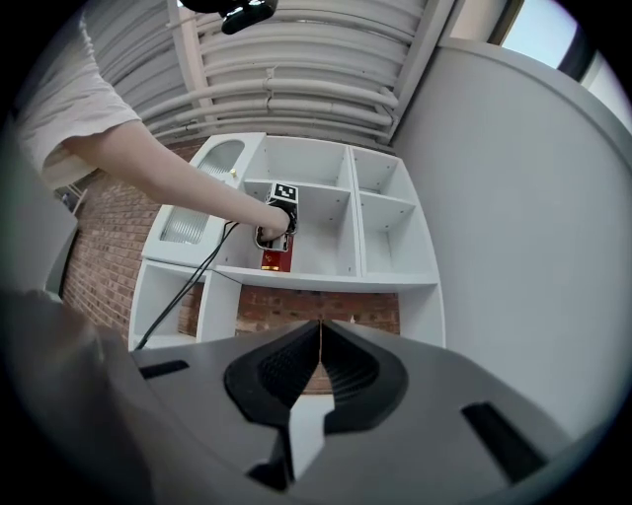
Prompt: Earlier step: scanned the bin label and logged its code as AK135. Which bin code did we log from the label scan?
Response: The logged bin code was AK135.

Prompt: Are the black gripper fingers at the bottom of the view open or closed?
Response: The gripper is closed, with its fingertips together.

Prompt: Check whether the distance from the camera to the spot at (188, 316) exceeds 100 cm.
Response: No

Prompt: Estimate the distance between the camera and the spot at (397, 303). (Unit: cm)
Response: Approximately 69.0 cm

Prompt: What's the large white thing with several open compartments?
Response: It's a white shelf unit.

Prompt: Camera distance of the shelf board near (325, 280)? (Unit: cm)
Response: Approximately 38.2 cm

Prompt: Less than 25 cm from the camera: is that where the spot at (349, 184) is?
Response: No

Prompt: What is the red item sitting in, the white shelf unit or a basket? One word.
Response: Shelf

